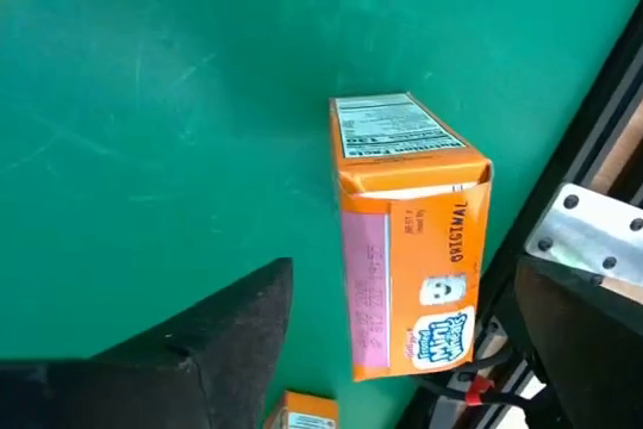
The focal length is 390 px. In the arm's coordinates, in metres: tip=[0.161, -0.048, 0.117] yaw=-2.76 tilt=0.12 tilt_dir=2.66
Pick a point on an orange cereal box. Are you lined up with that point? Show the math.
Orange cereal box: at (410, 238)
Where the gripper would land: (415, 277)
Error right in the image ≈ -0.003 m
Error up in the image ≈ 0.014 m
Image right, in the arm's axes = (cos(yaw), sin(yaw)) = (cos(-2.76), sin(-2.76)) = (-0.928, -0.372)
Image up, in the arm's axes = (-sin(yaw), cos(yaw)) = (0.372, -0.928)
Move = error right × image right + error up × image up = -0.003 × (-0.928, -0.372) + 0.014 × (0.372, -0.928) = (0.008, -0.012) m
Target = tip + move = (0.161, -0.048) + (0.008, -0.012) = (0.169, -0.060) m
Length of the move = √(0.008² + (-0.012)²) = 0.014 m
Lined up (within 0.02 m)? 0.014 < 0.02, so yes
